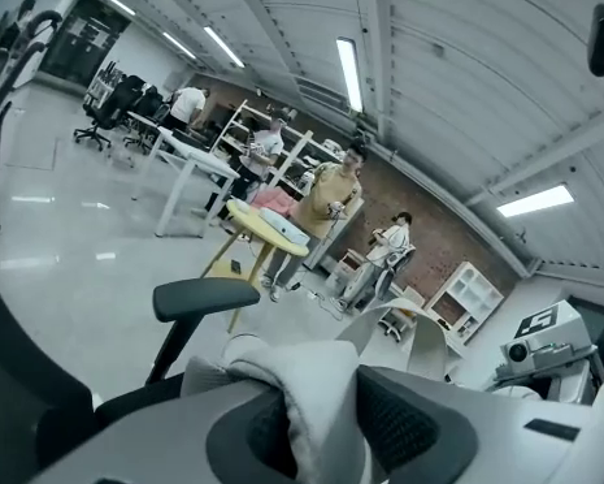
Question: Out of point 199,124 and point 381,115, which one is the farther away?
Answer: point 199,124

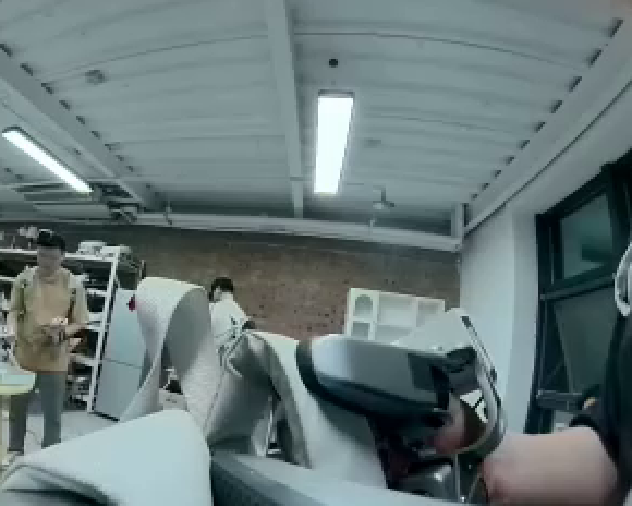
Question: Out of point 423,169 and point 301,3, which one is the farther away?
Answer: point 423,169

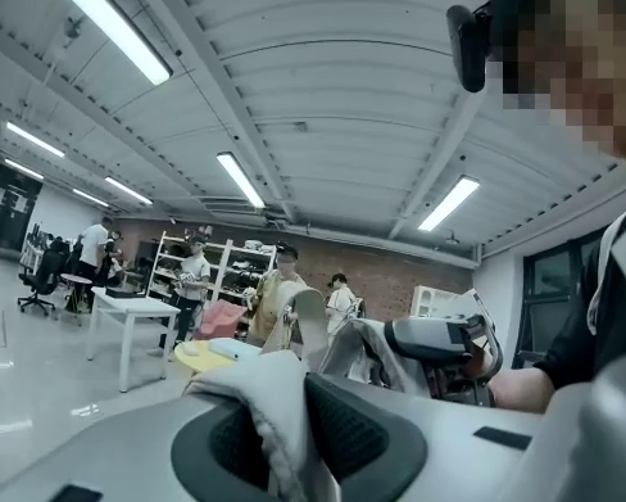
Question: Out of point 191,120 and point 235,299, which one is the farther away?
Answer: point 235,299

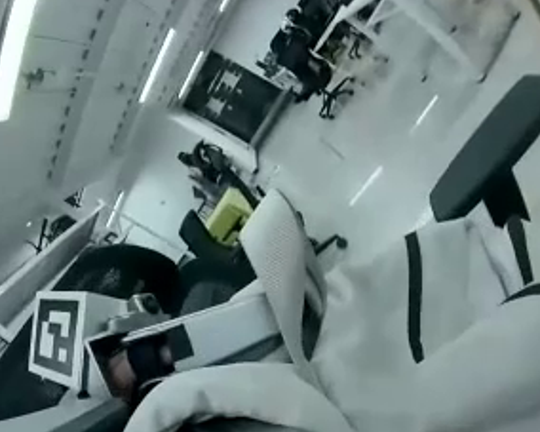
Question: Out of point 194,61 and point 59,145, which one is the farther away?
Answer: point 194,61

